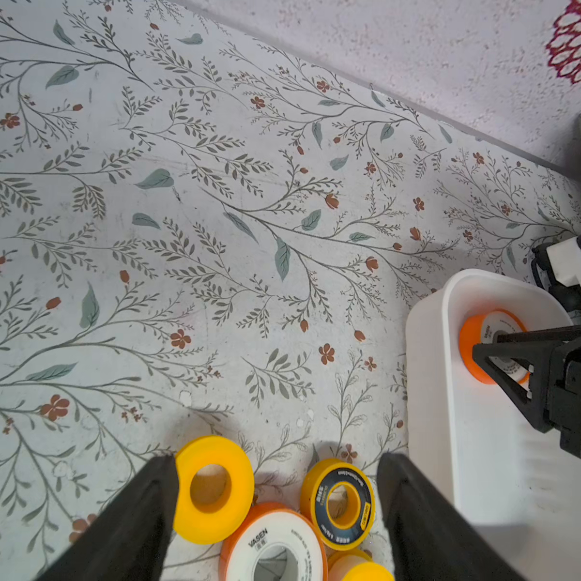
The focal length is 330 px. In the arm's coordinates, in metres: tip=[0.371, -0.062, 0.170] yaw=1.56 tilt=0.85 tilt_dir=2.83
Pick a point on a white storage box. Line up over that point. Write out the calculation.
White storage box: at (533, 495)
Where the gripper would land: (219, 434)
Offset right in the image ≈ 0.303 m
Offset up in the image ≈ -0.059 m
Image right, in the arm's axes = (cos(yaw), sin(yaw)) = (cos(1.56), sin(1.56)) = (0.011, 1.000)
Image up, in the arm's axes = (-sin(yaw), cos(yaw)) = (-1.000, 0.011)
Move = offset right × image right + offset up × image up = 0.303 × (0.011, 1.000) + (-0.059) × (-1.000, 0.011) = (0.062, 0.302) m
Goal = tip + move = (0.371, -0.062) + (0.062, 0.302) = (0.433, 0.240) m
Distance to move = √(0.062² + 0.302²) = 0.308 m
Lined up already (within 0.02 m)? 0.308 ≥ 0.02, so no
